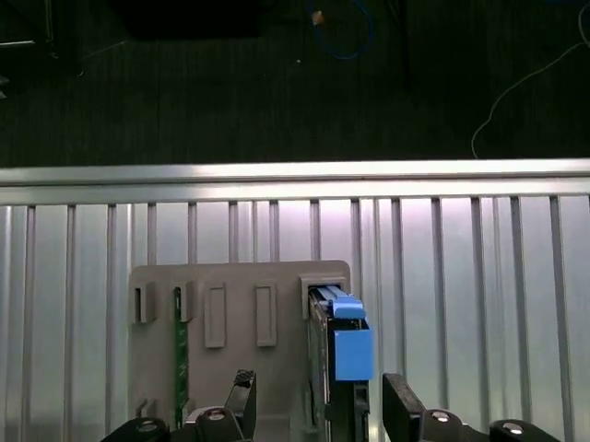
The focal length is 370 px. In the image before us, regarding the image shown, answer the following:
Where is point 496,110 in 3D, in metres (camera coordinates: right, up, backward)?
(0.654, 0.377, -1.177)

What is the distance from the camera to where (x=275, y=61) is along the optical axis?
1.171 meters

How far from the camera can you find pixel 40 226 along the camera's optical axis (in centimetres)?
34.8

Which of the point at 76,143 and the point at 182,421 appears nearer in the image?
the point at 182,421

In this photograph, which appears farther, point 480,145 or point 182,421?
point 480,145

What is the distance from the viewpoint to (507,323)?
0.351 meters

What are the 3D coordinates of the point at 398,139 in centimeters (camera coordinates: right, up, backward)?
(32.8, 27.4, -115.6)

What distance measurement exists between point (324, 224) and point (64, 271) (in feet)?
0.830

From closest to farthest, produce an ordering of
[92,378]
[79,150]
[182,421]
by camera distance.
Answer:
1. [182,421]
2. [92,378]
3. [79,150]

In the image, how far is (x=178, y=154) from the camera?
1.140 meters

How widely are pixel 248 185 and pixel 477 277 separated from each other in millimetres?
242

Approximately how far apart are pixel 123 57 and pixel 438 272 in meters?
1.210

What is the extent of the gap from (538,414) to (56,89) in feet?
4.673

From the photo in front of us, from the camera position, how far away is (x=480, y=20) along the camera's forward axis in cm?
120.2

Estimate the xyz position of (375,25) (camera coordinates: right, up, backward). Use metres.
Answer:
(0.263, 0.657, -1.186)

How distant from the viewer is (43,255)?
347mm

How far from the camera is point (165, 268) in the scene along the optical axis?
342mm

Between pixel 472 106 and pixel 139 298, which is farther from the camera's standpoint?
pixel 472 106

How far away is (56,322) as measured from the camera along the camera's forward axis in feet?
1.127

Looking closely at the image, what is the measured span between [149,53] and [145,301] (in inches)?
43.22

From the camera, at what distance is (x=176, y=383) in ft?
1.031

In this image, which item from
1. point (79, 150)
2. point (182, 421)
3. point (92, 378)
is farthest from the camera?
point (79, 150)

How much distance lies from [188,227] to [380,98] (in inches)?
38.94
